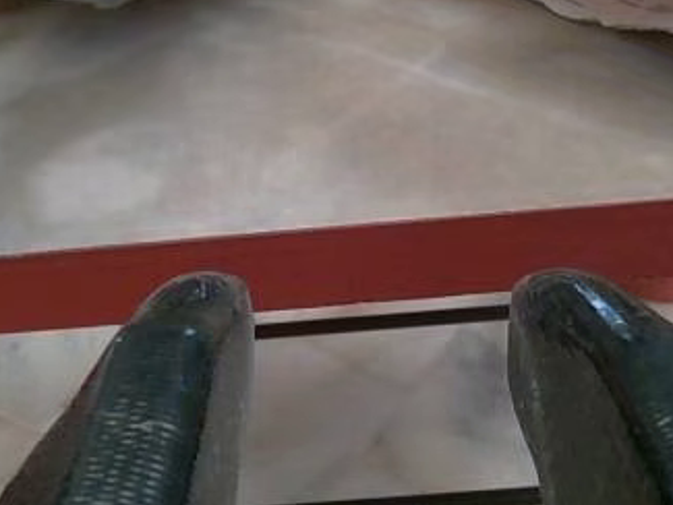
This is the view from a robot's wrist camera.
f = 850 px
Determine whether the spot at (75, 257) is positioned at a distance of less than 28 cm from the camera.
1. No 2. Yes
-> 2. Yes
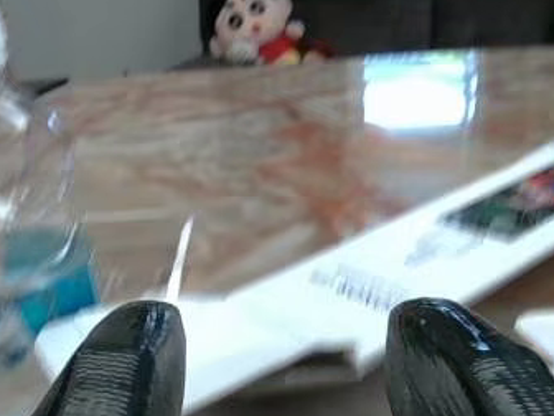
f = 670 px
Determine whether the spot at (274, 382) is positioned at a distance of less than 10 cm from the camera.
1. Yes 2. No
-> 2. No
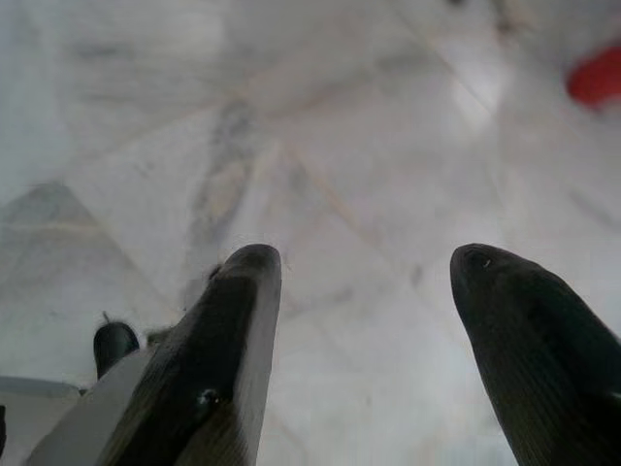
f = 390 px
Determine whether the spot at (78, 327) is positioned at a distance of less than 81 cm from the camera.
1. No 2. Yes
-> 2. Yes
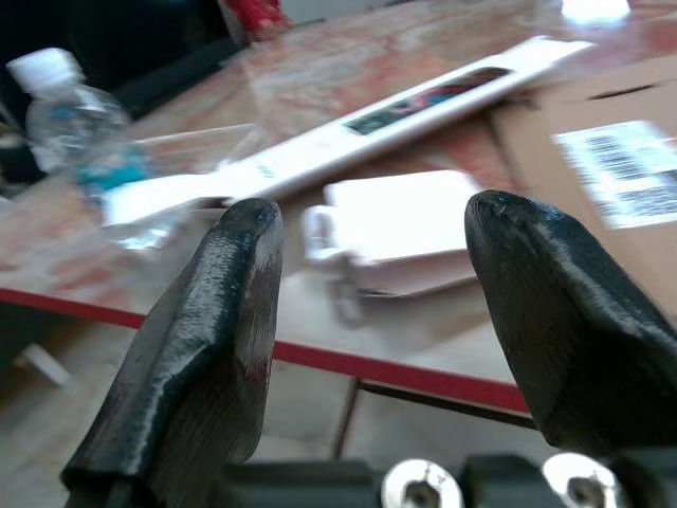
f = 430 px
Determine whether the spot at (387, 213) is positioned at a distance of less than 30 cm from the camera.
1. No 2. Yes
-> 2. Yes
